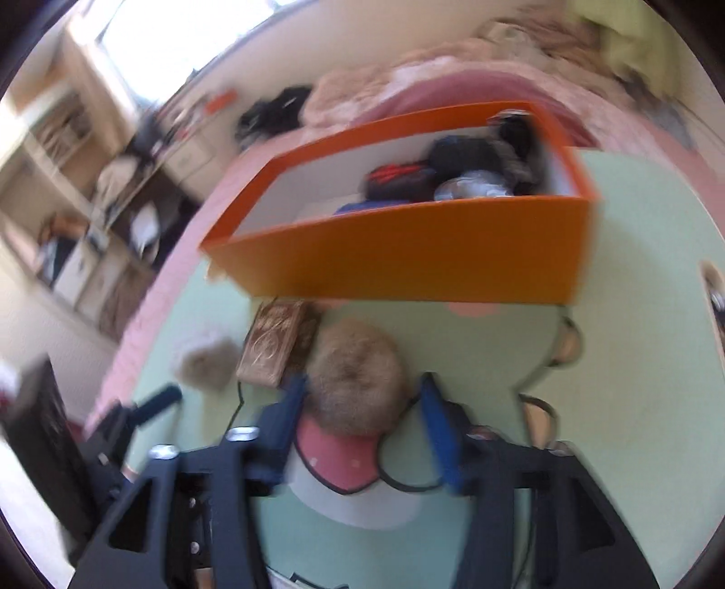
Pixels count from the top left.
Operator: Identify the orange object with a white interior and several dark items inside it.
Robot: It is an open box.
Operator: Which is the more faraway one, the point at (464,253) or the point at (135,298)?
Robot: the point at (135,298)
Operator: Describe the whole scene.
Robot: A black gripper reaches over a pale green surface printed with a cartoon-like design, where fluffy balls and a small brown box sit near an open orange box of mostly dark items. Behind it are pink bedding and a cluttered area with shelves beside a bright window.
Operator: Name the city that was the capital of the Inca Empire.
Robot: Cusco
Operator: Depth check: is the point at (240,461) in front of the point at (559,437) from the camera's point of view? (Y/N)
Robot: Y
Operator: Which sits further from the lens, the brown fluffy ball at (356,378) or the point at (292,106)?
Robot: the point at (292,106)
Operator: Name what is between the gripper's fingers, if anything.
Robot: A brown fluffy ball
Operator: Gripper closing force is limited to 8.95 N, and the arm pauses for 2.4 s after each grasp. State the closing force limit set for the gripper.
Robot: The gripper's closing force is limited to 8.95 N.
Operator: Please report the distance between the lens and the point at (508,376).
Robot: about 0.115 meters
